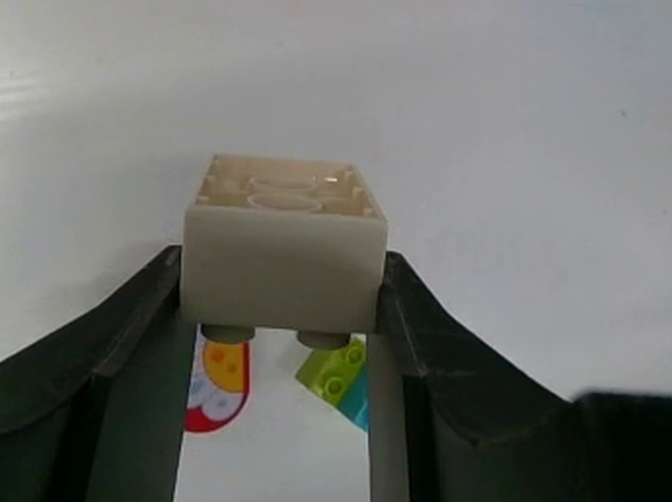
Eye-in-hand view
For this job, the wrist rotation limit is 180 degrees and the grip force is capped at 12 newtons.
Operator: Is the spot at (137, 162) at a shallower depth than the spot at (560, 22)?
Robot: Yes.
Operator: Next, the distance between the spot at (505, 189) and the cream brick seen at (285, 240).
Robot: 11.3 in.
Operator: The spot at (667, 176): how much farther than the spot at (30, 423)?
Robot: 14.3 in.
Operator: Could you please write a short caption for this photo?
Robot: A dark gripper holds a cream toy brick above a white surface.
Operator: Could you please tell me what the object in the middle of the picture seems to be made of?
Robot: It seems to be made of hard plastic.
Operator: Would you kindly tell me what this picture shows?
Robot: The picture shows a cream building brick held between two dark gripper fingers, with a lime-green brick, a blue piece and a colourful red-edged item partly visible on the pale surface below.
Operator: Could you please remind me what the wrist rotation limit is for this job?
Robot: 180 degrees.
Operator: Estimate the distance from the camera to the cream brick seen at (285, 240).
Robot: 4.8 in.
